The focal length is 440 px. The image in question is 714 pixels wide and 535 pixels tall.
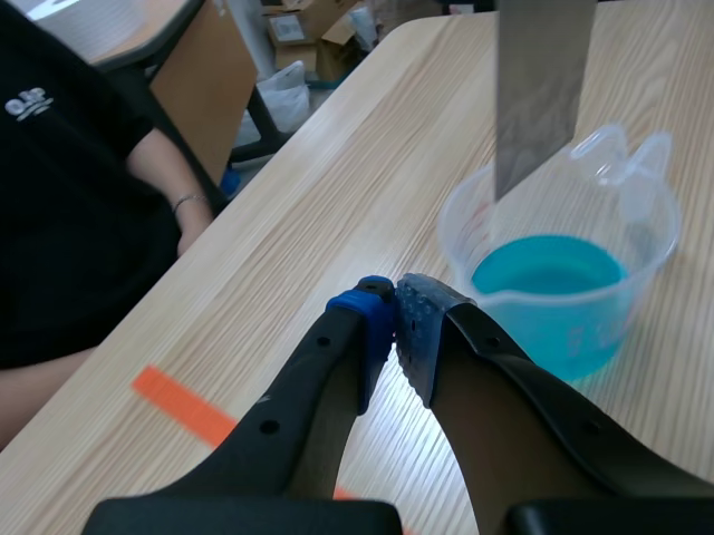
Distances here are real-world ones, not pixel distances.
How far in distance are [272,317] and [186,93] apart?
1.016 meters

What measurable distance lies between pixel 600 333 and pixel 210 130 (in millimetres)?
1216

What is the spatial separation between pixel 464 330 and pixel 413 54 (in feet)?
1.625

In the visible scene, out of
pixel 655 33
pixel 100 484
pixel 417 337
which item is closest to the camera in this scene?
pixel 417 337

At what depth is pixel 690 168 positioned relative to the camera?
0.286m

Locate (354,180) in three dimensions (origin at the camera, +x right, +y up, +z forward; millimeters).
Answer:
(-5, 86, 389)

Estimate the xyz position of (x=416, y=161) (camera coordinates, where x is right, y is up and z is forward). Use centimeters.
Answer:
(4.9, 10.0, 37.8)

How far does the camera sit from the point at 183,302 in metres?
0.355

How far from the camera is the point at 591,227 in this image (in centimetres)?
22.8

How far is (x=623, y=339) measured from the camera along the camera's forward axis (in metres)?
0.223

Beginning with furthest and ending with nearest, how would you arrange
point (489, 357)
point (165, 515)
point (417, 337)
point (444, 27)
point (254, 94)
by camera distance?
1. point (254, 94)
2. point (444, 27)
3. point (417, 337)
4. point (489, 357)
5. point (165, 515)

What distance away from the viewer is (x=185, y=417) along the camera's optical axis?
0.932ft

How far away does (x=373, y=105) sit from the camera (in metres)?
0.460

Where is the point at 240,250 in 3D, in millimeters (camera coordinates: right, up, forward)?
(-102, 23, 376)

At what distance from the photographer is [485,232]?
236 mm

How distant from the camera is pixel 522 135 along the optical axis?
0.135 metres

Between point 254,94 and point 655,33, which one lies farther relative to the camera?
point 254,94

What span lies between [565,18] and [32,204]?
539mm

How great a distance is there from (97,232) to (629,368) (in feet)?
1.767

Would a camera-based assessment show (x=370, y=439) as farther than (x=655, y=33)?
No

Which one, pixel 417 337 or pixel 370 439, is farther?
pixel 370 439

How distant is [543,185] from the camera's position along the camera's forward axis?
8.72 inches

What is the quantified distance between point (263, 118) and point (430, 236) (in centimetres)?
156.9
